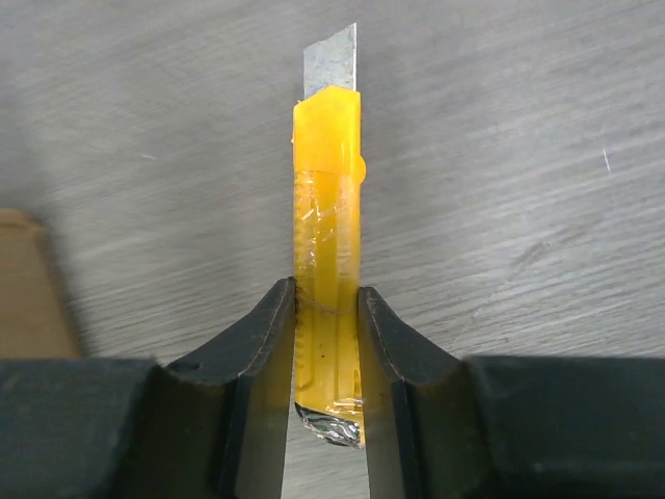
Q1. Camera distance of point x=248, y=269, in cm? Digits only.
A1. 18.4

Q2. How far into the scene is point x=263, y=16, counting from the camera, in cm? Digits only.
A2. 17.1

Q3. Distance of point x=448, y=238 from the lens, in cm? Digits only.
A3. 17.4

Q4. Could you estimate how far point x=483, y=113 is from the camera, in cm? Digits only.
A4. 16.7

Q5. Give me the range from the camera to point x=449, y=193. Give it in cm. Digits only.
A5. 17.2

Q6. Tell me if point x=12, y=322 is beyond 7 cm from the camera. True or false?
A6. true

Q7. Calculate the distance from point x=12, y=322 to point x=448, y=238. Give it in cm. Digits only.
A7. 18.9

